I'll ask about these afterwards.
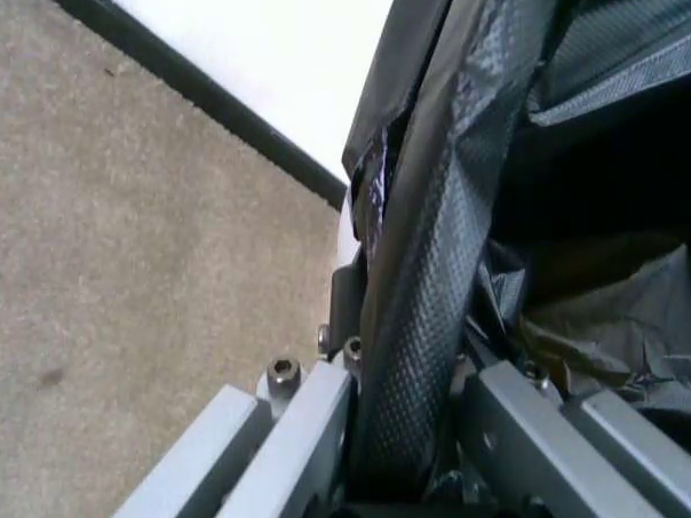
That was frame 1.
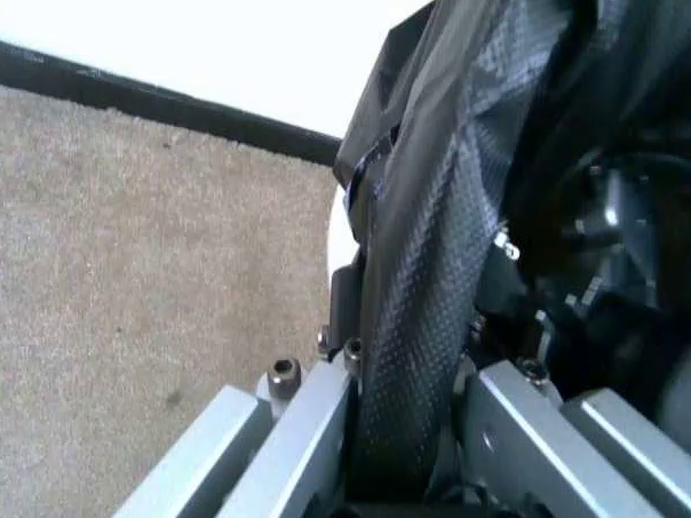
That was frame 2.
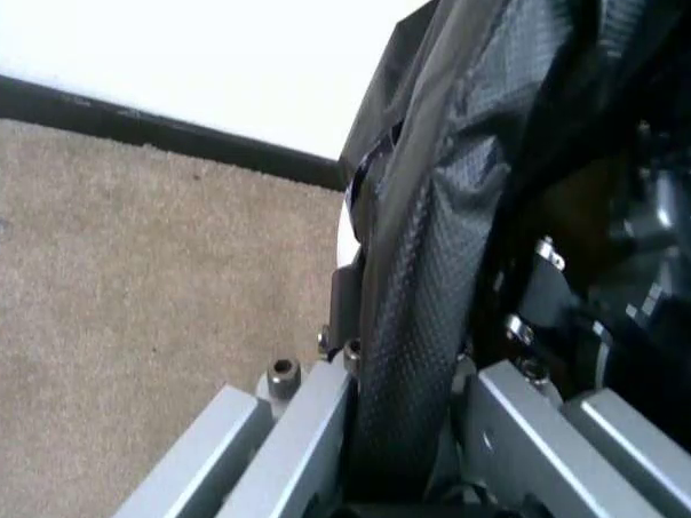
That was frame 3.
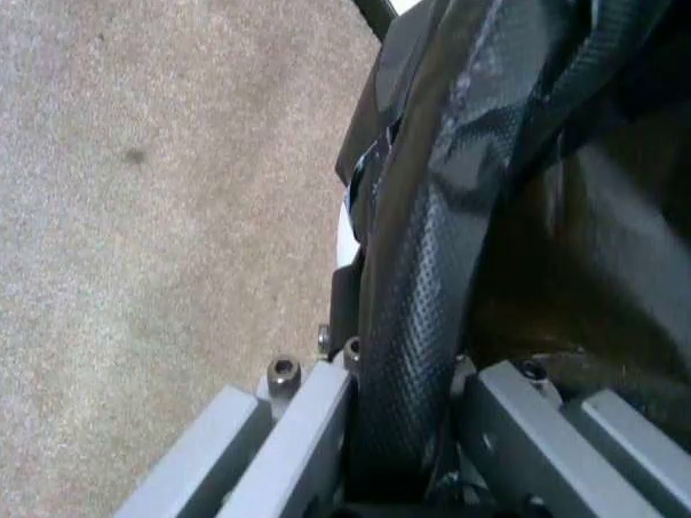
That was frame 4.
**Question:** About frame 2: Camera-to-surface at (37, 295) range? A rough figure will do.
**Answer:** That's 42 cm.

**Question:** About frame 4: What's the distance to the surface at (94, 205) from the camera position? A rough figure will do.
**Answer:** The camera is 38 cm from the surface at (94, 205).

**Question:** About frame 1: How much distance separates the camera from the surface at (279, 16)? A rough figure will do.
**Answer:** I'd say 43 cm.

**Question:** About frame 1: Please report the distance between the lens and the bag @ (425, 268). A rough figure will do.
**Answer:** It's 7 cm away.

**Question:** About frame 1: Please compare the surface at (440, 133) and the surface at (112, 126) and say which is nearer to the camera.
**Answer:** The surface at (440, 133), it seems.

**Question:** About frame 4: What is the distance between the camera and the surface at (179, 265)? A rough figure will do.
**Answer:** It's about 44 cm away.

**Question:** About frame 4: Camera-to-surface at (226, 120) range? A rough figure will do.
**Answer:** I'd say 45 cm.

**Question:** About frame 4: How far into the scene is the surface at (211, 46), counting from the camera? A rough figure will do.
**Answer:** The depth is 43 cm.

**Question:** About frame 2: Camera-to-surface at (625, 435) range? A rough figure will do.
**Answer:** Roughly 7 cm.

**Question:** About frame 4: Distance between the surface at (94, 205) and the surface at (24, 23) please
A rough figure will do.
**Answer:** I get 13 cm.

